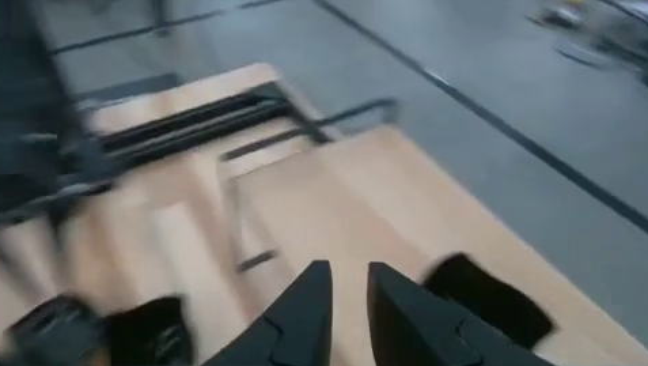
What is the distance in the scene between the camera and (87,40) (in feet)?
7.82

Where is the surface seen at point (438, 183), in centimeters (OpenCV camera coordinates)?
(11.3, 0.0, 44.7)

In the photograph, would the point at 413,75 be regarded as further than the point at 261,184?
Yes

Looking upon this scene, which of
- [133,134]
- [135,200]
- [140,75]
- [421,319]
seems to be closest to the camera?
[421,319]

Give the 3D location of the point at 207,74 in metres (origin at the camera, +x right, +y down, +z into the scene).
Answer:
(-0.589, -0.545, 2.221)

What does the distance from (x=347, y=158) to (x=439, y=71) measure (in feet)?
6.59

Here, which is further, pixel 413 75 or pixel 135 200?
pixel 413 75

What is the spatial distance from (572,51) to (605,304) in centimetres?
162.6

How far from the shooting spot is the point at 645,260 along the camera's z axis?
1.54 meters

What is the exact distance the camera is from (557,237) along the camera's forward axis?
1.60 metres

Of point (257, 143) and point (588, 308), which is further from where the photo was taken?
point (257, 143)

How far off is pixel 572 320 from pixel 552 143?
1810mm

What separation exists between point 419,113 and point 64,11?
217.0 centimetres

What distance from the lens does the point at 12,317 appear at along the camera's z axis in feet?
1.56

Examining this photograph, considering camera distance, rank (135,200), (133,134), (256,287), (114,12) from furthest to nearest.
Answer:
(114,12), (133,134), (135,200), (256,287)

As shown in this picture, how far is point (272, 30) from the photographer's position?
8.417ft

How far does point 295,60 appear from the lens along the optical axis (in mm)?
2351

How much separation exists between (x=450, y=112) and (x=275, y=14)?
1.29 m

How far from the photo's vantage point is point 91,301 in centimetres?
49.6

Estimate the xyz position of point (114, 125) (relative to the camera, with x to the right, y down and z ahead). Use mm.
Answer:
(-344, -94, 714)

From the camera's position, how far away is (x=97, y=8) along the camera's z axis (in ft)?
8.69

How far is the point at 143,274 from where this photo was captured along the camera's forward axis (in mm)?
525

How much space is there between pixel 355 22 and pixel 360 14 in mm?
92
